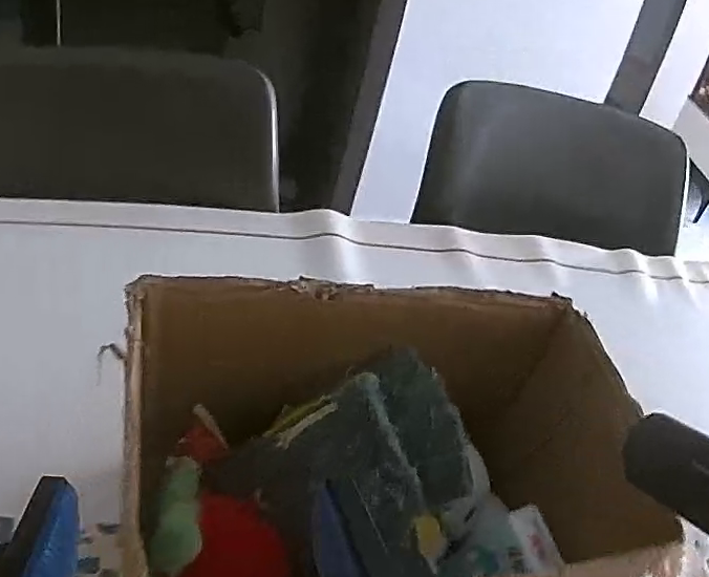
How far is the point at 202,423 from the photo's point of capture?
1.083 feet

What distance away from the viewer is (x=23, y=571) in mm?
79

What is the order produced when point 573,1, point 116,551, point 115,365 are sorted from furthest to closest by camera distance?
point 573,1 > point 115,365 > point 116,551

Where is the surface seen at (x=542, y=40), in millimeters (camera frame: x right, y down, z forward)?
(472, -580, 1417)

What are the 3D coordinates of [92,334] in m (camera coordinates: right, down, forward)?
(-0.184, 0.032, 0.429)

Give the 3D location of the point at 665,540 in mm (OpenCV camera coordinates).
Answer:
(148, 108, 255)

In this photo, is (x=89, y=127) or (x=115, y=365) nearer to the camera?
(x=115, y=365)

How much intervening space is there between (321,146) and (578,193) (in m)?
1.15

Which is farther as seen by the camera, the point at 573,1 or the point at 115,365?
the point at 573,1

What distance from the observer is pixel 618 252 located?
2.251ft

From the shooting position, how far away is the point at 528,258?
0.63 m

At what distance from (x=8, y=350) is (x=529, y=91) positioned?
57.0 cm

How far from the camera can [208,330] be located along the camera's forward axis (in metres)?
0.30

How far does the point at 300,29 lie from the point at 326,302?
1.40 metres

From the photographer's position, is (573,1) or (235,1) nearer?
(573,1)

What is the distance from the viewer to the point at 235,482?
0.32 meters

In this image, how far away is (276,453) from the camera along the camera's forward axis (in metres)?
0.31

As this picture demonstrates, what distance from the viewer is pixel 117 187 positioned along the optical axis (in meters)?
0.54

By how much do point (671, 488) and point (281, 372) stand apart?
22.7 centimetres

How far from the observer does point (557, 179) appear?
692 millimetres

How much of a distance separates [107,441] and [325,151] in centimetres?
141.3

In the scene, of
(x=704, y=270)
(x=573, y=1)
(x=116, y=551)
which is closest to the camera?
(x=116, y=551)

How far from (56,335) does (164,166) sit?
0.627 ft
